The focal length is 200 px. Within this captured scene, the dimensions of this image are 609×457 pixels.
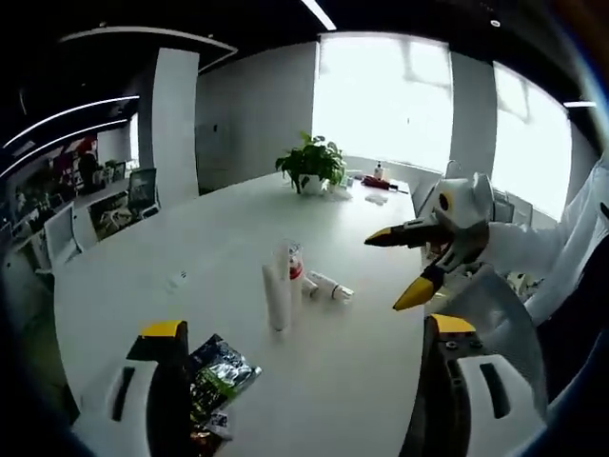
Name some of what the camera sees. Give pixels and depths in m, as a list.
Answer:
- dark sachet (217, 369): 0.249 m
- red-collared pump bottle (294, 271): 0.325 m
- white tube (276, 297): 0.279 m

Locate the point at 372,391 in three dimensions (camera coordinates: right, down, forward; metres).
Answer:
(0.104, 0.265, 0.232)

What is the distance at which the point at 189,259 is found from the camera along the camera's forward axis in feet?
1.733

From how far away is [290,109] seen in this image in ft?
8.069

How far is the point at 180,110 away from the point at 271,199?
2455 mm

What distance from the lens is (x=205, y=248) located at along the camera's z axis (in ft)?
1.924

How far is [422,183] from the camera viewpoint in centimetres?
128.2

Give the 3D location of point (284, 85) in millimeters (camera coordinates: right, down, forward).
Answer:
(-333, -2056, 2342)

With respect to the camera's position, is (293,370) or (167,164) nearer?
(293,370)

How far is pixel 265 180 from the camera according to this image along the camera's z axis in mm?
1449

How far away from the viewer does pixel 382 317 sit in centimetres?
38.3

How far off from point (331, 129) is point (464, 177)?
1.807 meters

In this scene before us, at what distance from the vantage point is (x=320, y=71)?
6.964 feet

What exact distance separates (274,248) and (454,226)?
0.506 m

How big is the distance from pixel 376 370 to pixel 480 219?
288mm

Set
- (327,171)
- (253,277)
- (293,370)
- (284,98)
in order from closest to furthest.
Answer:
(293,370)
(253,277)
(327,171)
(284,98)

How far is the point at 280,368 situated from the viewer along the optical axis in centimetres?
27.4

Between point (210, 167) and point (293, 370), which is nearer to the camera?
point (293, 370)
